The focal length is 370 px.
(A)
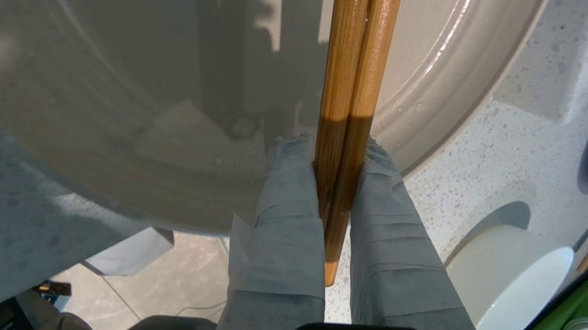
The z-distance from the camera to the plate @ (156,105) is 13 centimetres.
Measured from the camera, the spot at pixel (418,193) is 25 centimetres away.
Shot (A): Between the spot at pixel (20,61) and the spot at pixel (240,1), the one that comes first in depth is the spot at pixel (20,61).
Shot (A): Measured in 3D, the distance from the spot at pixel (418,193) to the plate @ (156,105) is 18 centimetres.
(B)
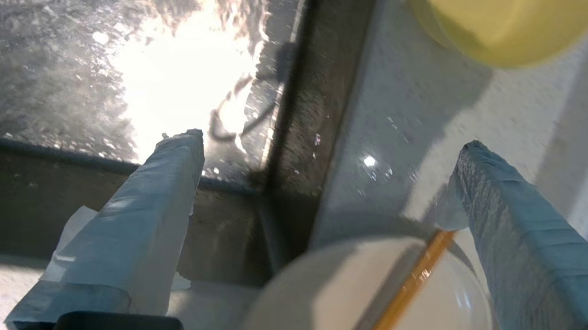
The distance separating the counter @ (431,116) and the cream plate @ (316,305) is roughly 17 centimetres.
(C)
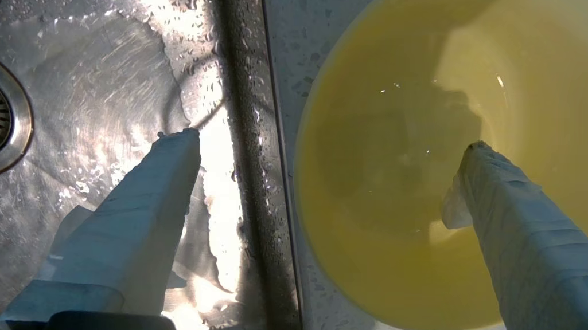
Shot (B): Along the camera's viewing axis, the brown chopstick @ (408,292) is 28 centimetres out.
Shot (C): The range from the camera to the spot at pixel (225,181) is 39 centimetres.
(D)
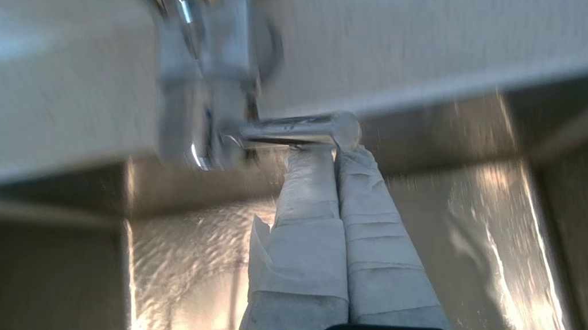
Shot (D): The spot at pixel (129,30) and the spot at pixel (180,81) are 15 centimetres apart.
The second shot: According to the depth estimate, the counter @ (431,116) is 28 centimetres from the camera.
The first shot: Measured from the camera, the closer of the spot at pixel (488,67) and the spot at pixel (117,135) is the spot at pixel (117,135).
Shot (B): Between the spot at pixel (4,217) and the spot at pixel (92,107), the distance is 18 centimetres.
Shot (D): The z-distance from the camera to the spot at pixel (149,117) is 27 centimetres.
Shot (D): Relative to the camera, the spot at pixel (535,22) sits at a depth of 23 centimetres.
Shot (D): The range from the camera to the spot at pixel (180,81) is 19 centimetres.
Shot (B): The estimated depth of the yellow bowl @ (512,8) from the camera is 28 centimetres.
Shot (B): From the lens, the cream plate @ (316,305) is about 29 centimetres away.
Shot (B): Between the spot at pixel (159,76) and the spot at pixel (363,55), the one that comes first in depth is the spot at pixel (363,55).
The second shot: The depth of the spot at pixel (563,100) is 29 centimetres.
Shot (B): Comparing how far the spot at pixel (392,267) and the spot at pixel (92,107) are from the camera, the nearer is the spot at pixel (392,267).
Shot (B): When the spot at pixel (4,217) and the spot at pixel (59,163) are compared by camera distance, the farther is the spot at pixel (59,163).
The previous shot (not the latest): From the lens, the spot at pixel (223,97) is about 37 centimetres away.
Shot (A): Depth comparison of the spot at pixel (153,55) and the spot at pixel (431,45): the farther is the spot at pixel (431,45).
